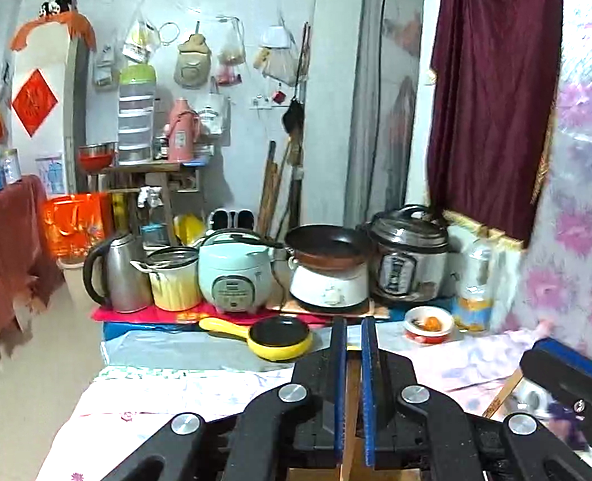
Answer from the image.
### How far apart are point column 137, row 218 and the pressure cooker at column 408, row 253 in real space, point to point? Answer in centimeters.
Roughly 164.8 cm in a straight line.

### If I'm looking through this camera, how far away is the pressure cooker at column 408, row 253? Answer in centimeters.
Somewhere near 91.9 cm.

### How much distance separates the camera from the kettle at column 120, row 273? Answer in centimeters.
About 90.5 cm from the camera.

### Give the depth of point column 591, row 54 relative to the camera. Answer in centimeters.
Around 40.9 cm.

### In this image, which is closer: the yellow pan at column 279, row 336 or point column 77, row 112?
That would be the yellow pan at column 279, row 336.

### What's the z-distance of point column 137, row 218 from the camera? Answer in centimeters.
Maybe 193.8 cm.

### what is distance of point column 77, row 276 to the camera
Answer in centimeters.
That's 165.9 cm.

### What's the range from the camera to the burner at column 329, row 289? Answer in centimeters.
Close to 90.9 cm.

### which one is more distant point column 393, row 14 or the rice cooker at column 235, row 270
Point column 393, row 14, it's more distant.

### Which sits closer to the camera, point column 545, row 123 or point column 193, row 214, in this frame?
Point column 545, row 123 is nearer the lens.

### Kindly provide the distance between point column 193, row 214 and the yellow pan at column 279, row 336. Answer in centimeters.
About 164.8 cm apart.

